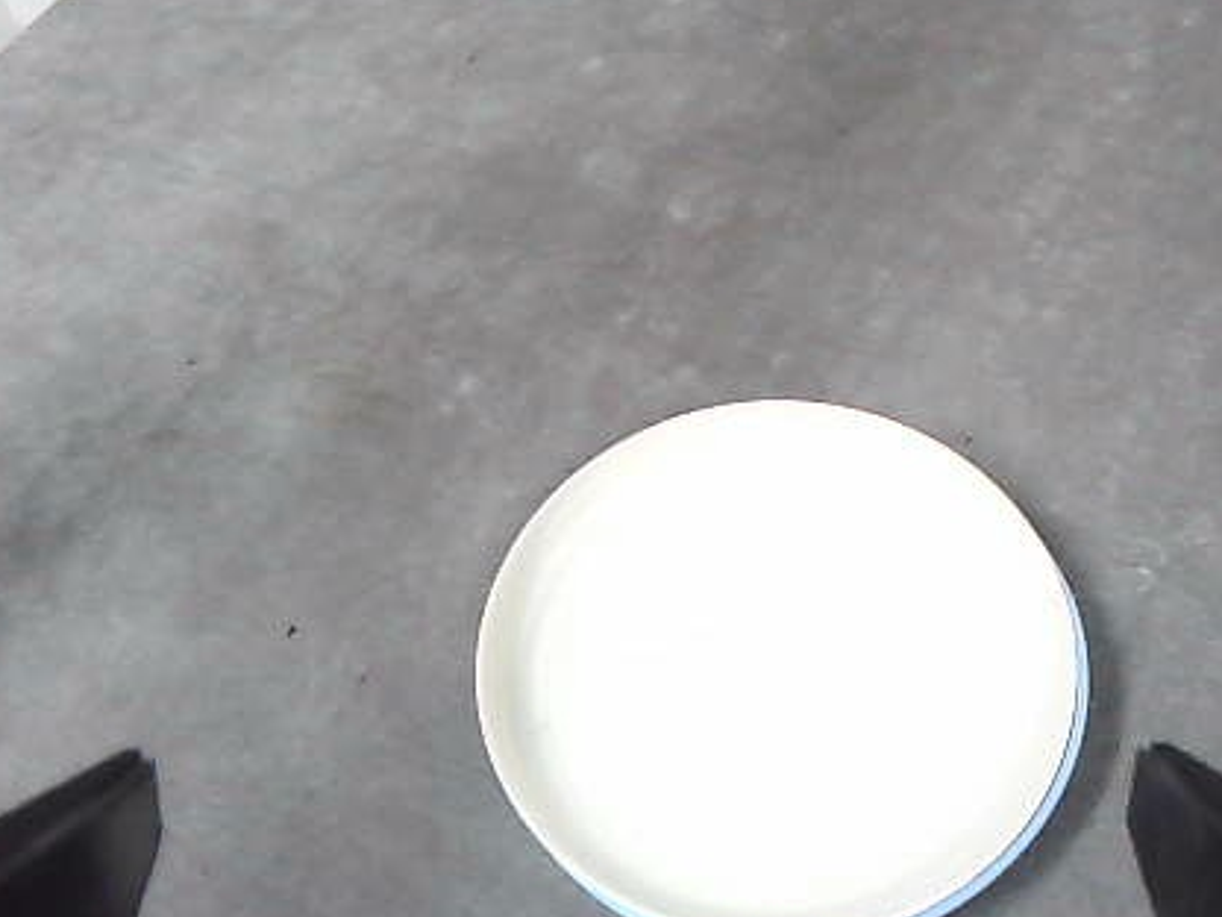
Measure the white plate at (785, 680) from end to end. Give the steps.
Actual span ≈ 20.0 cm
Edges: (578, 881), (983, 476)
Span in pixels = √((983 − 578)² + (881 − 476)²) = 573 px
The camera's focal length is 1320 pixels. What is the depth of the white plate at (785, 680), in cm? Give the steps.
Distance from the camera = focal length × actual span / span in pixels = 1320 × 20.0 / 573 = 46.1 cm
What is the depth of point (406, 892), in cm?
45.5
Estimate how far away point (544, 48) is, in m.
0.733
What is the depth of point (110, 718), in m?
0.523
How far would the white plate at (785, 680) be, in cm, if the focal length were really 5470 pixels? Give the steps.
Distance from the camera = focal length × actual span / span in pixels = 5470 × 20.0 / 573 = 190.9 cm
